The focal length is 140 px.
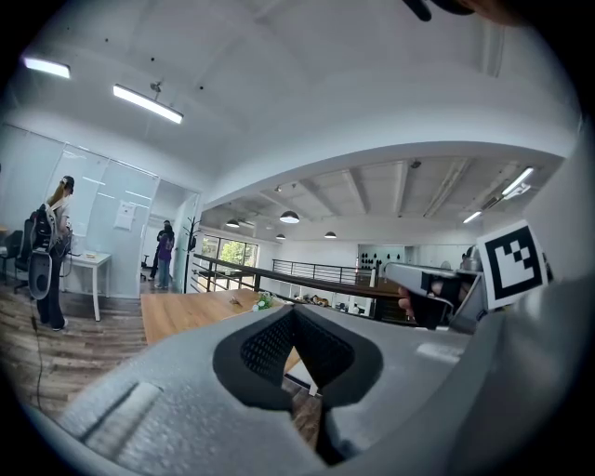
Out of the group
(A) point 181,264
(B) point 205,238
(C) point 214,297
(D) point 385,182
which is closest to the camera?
(C) point 214,297

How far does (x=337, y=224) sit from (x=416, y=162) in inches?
214.97

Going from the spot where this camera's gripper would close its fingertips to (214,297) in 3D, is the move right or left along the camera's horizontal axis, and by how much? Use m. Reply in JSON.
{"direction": "left", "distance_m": 0.691}

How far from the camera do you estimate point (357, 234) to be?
21.981 feet

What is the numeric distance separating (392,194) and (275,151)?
472.6 centimetres

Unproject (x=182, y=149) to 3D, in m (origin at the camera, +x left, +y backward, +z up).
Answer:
(2.533, -2.353, 1.946)

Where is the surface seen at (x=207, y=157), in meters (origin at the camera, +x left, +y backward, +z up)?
(2.154, -2.871, 1.924)

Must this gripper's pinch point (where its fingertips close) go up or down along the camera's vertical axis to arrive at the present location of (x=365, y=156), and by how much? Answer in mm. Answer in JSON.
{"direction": "up", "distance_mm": 826}

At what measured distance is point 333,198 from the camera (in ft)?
17.986

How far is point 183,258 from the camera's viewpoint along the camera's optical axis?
282.7 centimetres

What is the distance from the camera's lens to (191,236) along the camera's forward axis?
254.4 cm

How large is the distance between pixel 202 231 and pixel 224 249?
5.168 ft

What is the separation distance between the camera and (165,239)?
107.49 inches

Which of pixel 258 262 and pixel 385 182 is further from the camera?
pixel 258 262

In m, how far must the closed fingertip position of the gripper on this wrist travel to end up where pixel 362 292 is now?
1.024

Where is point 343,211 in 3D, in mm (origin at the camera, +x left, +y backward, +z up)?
(-2340, -6566, 1171)

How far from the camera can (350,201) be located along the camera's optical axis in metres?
5.487

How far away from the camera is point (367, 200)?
5.265 meters

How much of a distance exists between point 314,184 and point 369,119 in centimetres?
360.1

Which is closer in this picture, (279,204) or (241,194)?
(241,194)

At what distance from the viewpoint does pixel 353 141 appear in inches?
47.23

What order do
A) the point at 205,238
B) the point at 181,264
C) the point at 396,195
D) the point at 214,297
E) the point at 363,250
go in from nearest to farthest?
the point at 214,297
the point at 181,264
the point at 396,195
the point at 205,238
the point at 363,250

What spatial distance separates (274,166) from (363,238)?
608.4cm

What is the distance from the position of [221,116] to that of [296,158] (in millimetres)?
2082

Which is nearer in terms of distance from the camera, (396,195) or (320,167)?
(320,167)

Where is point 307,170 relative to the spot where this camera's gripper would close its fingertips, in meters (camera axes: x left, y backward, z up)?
(-0.131, -1.435, 0.811)

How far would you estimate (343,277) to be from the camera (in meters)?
6.860
